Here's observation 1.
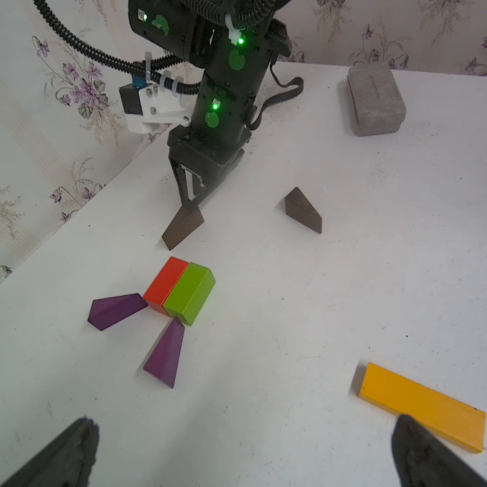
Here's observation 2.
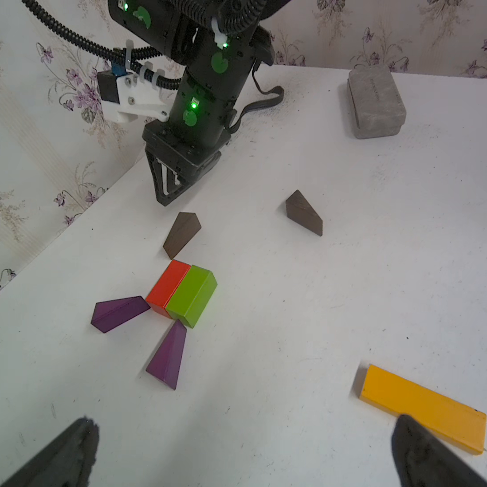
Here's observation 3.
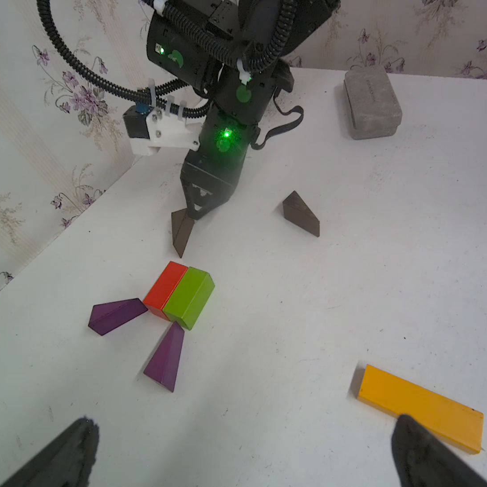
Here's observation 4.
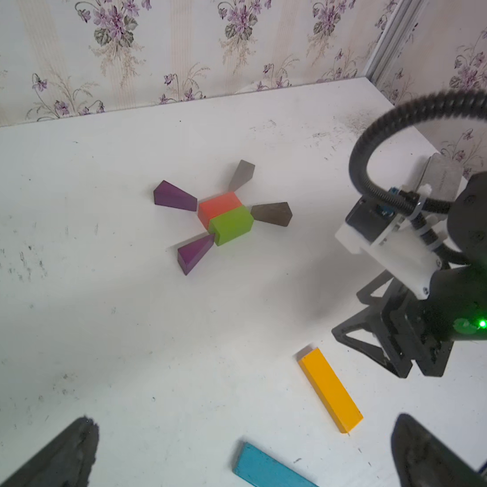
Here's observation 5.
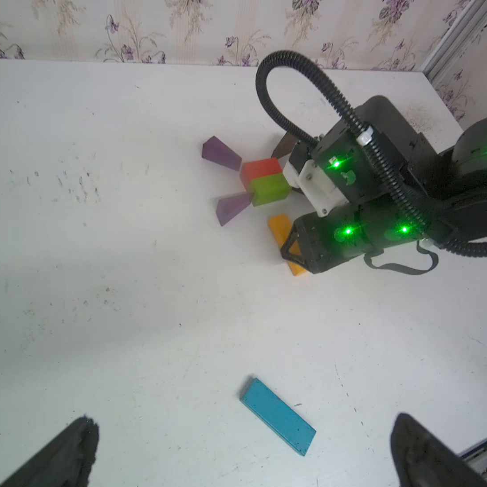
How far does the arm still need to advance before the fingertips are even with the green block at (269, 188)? Looks like 390mm.
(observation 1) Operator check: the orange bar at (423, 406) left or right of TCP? Pretty sure it's right.
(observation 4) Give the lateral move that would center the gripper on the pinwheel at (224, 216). Roughly 29mm to the left for the pinwheel at (224, 216).
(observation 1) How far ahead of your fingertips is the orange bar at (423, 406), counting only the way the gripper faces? 108mm ahead.
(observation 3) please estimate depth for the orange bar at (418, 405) It's 251mm away.
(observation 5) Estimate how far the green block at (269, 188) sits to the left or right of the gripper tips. Best guess: 38mm to the right.
